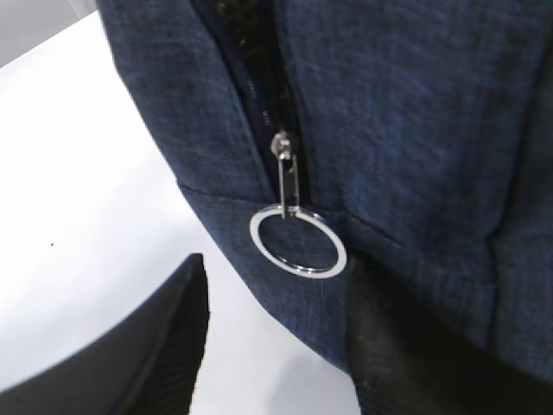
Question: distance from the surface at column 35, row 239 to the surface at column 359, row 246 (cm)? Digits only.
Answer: 27.8

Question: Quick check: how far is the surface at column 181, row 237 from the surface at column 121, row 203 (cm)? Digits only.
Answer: 7.1

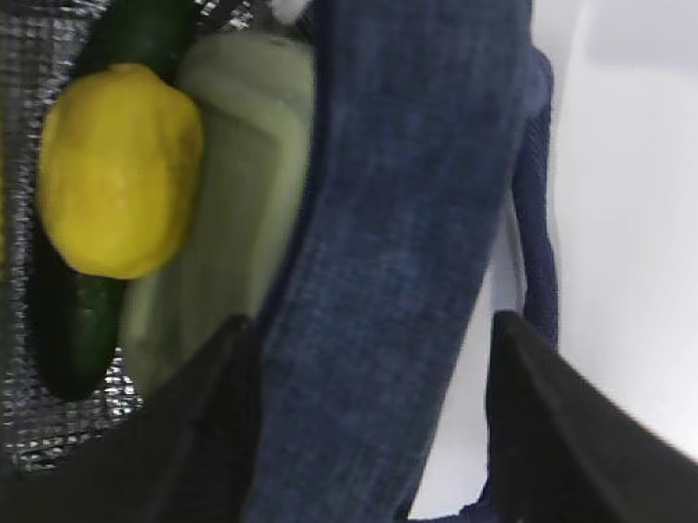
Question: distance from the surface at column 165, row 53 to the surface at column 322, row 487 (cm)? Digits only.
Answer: 17.6

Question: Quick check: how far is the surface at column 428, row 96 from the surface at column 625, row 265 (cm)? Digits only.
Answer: 10.6

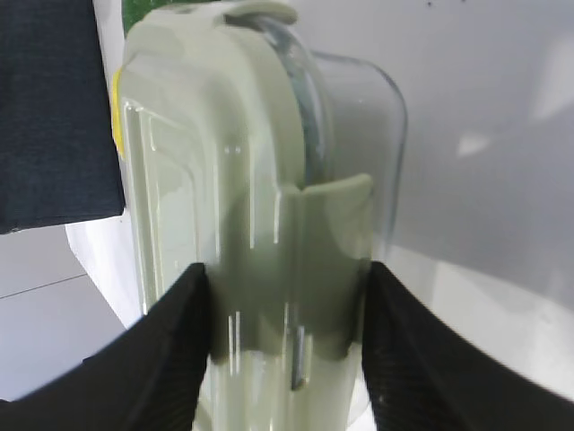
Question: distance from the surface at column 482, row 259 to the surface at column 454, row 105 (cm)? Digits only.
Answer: 4.4

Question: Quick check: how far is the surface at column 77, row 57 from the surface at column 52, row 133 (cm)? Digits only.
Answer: 6.7

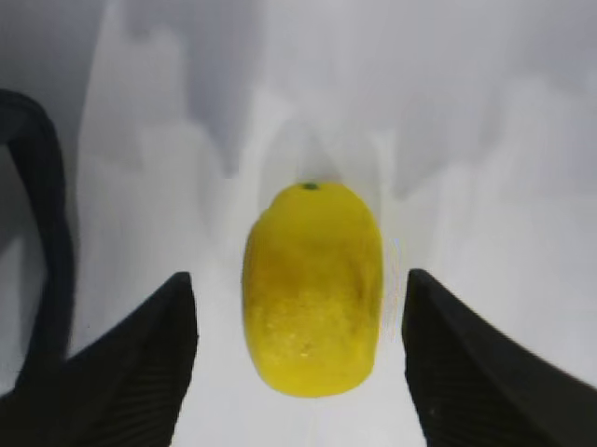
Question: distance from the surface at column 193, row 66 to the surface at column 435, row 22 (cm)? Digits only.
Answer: 8.6

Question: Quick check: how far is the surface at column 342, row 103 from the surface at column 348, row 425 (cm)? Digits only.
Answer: 12.6

